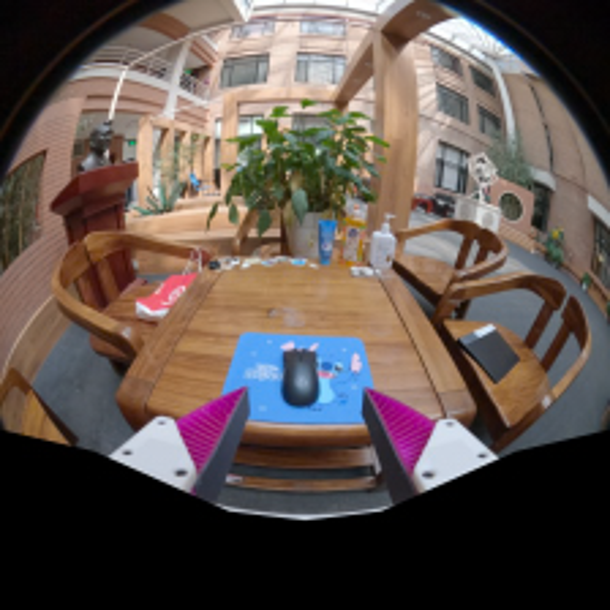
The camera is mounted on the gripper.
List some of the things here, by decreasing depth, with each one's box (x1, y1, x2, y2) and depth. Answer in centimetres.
1. white sculpture: [468, 152, 498, 202], 393.3 cm
2. wooden chair: [231, 210, 289, 259], 150.6 cm
3. wooden chair: [392, 218, 509, 305], 119.3 cm
4. green potted plant: [223, 106, 389, 259], 113.0 cm
5. yellow bottle: [340, 204, 368, 267], 79.7 cm
6. white pump bottle: [370, 212, 398, 270], 79.0 cm
7. blue tube: [319, 221, 338, 264], 78.3 cm
8. red paper bag: [136, 272, 196, 321], 77.8 cm
9. black notebook: [460, 324, 520, 384], 67.2 cm
10. blue mouse pad: [223, 332, 373, 425], 42.9 cm
11. black computer mouse: [283, 349, 319, 406], 35.6 cm

